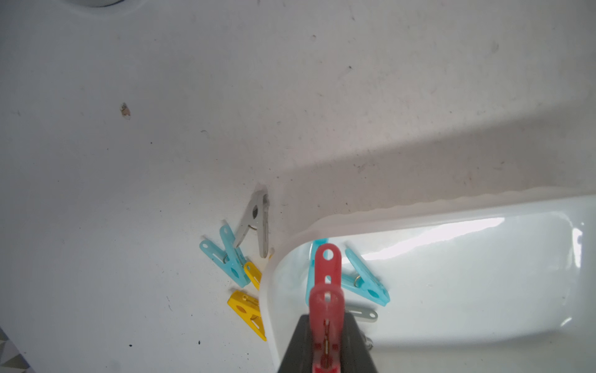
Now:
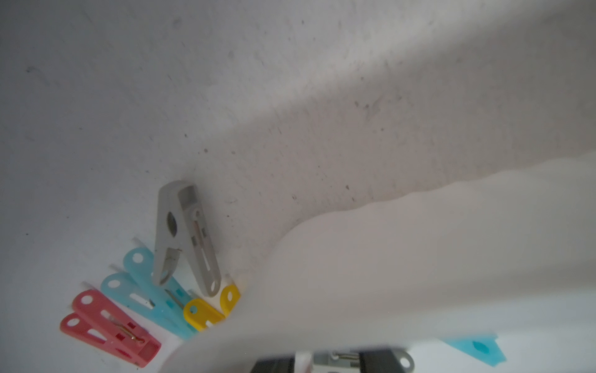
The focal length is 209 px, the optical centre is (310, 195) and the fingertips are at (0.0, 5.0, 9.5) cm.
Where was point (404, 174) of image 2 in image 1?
[375, 200]
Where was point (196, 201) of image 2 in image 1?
[267, 202]
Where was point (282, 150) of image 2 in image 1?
[316, 182]
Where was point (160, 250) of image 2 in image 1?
[244, 225]
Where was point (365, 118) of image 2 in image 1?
[357, 171]
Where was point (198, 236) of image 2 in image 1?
[265, 221]
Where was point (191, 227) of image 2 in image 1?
[263, 214]
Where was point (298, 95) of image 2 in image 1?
[327, 158]
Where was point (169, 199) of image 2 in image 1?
[257, 198]
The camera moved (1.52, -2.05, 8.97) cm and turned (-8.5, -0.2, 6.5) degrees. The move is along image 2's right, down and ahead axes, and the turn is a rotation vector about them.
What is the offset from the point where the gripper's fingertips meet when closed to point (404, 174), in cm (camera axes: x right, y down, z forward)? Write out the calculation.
In image 1: (375, 200)
Lens distortion: small
Without the rotation = (375, 200) rotated by (8.5, 0.2, -6.5) degrees = (375, 161)
Disparity in x = 375 − 404 = -29 px
Pixels from centre = 375 − 310 = 65 px
Depth = (focal length × move right − pixels from centre × move ahead) ÷ disparity = (209 × 1.52 − 65 × 8.97) ÷ (-29) = (317.68 − 583.05) ÷ (-29) = -265.37 ÷ (-29) = 9.2 cm
Right of the camera = (x − centre x) × depth ÷ focal length = (404 − 310) × 9.2 ÷ 209 = 4.1 cm
Down from the camera = (y − centre y) × depth ÷ focal length = (174 − 195) × 9.2 ÷ 209 = -0.9 cm
From the fingertips = (right, down, depth) − fingertips = (4.1, -0.9, 9.2) − (0.0, 5.0, 9.5) = (4.1, -5.9, -0.3) cm
Would closing now pinch that exact spot? no
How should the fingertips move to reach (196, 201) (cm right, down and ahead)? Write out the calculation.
In image 1: (267, 202)
Lens distortion: small
Without the rotation = (267, 202) rotated by (8.5, 0.2, -6.5) degrees = (267, 176)
Disparity in x = 267 − 196 = 71 px
Pixels from centre = 267 − 310 = -43 px
Depth = (focal length × move right − pixels from centre × move ahead) ÷ disparity = (209 × 1.52 − (-43) × 8.97) ÷ 71 = (317.68 − (-385.71)) ÷ 71 = 703.39 ÷ 71 = 9.9 cm
Right of the camera = (x − centre x) × depth ÷ focal length = (196 − 310) × 9.9 ÷ 209 = -5.4 cm
Down from the camera = (y − centre y) × depth ÷ focal length = (201 − 195) × 9.9 ÷ 209 = 0.3 cm
From the fingertips = (right, down, depth) − fingertips = (-5.4, 0.3, 9.9) − (0.0, 5.0, 9.5) = (-5.4, -4.7, 0.4) cm
Would closing now pinch that exact spot? no
